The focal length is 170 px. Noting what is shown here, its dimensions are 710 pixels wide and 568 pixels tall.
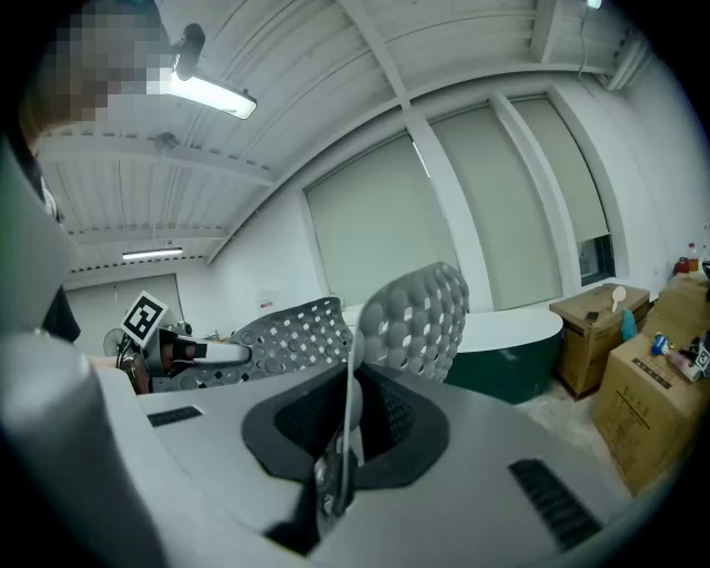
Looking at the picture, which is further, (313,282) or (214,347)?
(313,282)

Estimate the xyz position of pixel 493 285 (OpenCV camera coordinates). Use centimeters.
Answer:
(133.5, 4.4, 135.1)

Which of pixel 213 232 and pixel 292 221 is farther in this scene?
pixel 213 232

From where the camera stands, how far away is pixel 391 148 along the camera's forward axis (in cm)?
160.2

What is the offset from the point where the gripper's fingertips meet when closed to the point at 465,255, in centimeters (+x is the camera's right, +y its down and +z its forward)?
(98.1, -27.7, 120.7)

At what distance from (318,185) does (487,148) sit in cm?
207.0

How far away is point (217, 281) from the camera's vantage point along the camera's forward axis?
3.799 metres

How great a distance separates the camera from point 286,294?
2.421 meters

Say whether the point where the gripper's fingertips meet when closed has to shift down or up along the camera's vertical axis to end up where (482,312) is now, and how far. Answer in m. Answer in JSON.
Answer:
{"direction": "down", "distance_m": 0.226}

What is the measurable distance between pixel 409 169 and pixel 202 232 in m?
3.735

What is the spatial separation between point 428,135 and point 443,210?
2.565ft

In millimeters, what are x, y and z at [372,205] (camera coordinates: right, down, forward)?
(198, -860, 1810)

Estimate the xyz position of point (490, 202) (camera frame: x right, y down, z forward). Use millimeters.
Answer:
(1298, -751, 1253)

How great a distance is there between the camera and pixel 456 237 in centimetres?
133.2

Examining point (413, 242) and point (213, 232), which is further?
point (213, 232)

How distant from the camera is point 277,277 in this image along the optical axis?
2.477 metres

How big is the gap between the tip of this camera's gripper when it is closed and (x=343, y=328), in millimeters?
213

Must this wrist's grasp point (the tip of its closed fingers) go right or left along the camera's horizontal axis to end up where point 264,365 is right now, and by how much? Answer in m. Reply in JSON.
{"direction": "left", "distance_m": 0.128}

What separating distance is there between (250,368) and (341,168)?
2.322 m

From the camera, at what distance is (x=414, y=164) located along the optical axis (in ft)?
5.004

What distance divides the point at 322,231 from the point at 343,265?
56.5cm

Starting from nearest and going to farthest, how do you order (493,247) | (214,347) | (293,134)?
(214,347) → (493,247) → (293,134)

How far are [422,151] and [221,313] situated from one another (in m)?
5.569

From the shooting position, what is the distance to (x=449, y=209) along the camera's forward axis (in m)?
1.323

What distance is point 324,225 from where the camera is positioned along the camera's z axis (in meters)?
2.147

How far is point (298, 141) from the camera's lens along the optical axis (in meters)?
1.635

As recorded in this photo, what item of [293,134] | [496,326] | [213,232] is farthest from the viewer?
[213,232]
